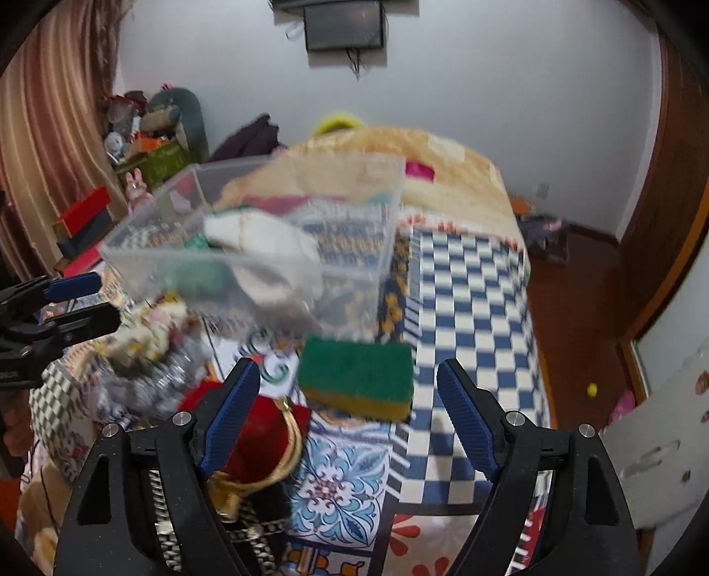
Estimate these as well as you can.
Input: How far from the folded orange blanket at column 399, row 151 is the red pouch at column 262, row 434? (in centimeters) Tell me briefly.
Output: 74.7 cm or so.
Input: Which is farther away in this picture, the red pouch at column 262, row 434 or the cream cloth pouch at column 266, row 239? Answer in a sentence.
Output: The cream cloth pouch is the farther one.
Input: Please tell me the depth of the folded orange blanket at column 399, row 151 as seen from the camera. (in centimeters) Tell me briefly.
Output: Looks like 67.5 cm.
Input: Determine whether the surface at column 388, row 331 is positioned at a distance of less than 37 cm from the camera. (Y/N)
Output: Y
Input: Tell me how much more distant the surface at column 395, row 140 is than the surface at column 235, row 204. (in centimeters) Tell me briefly.
Output: Around 38.1 cm, I think.
Input: The surface at column 461, row 116 and the surface at column 459, row 252: which is further from the camera? Answer in a sentence.
Output: The surface at column 461, row 116 sits farther back.
Input: Would the surface at column 262, row 173 be farther from the viewpoint than the surface at column 432, row 129? (Y/N)
Output: N
